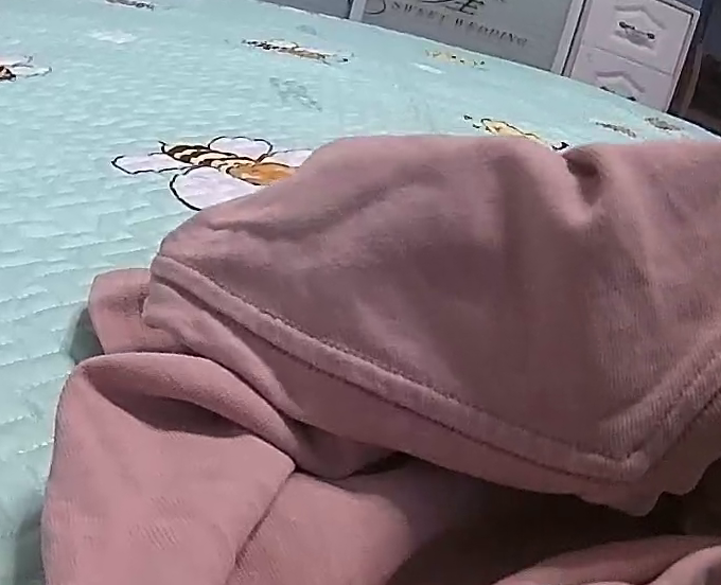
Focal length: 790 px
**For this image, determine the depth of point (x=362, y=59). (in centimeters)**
107.4 centimeters

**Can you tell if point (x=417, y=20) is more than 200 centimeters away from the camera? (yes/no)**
yes

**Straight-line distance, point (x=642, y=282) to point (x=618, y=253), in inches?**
0.3 inches

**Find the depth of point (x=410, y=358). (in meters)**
0.187 meters

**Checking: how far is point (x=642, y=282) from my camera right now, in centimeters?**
17.9 centimeters

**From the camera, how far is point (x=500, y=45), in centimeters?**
245.0 centimeters

